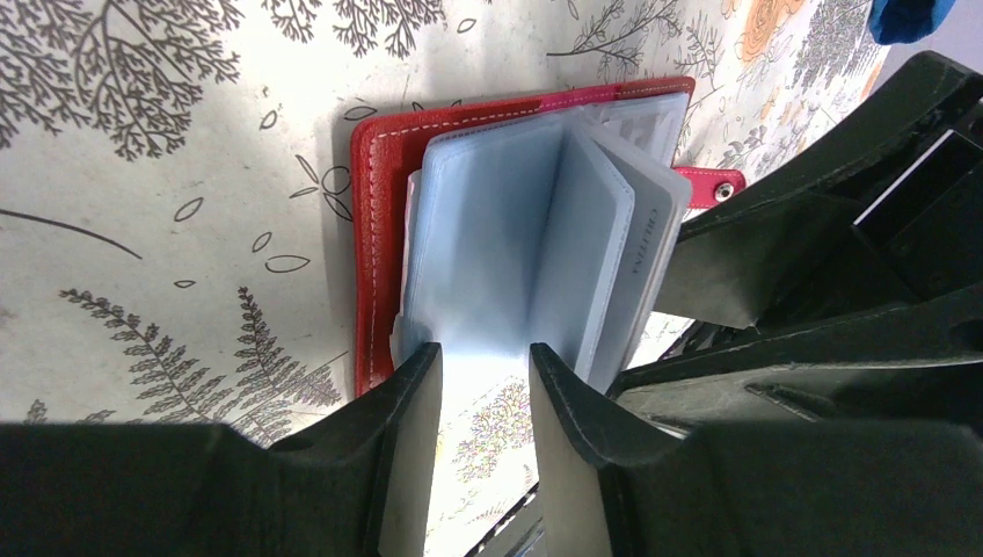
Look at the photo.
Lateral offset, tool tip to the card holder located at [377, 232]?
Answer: Left by 2.5 cm.
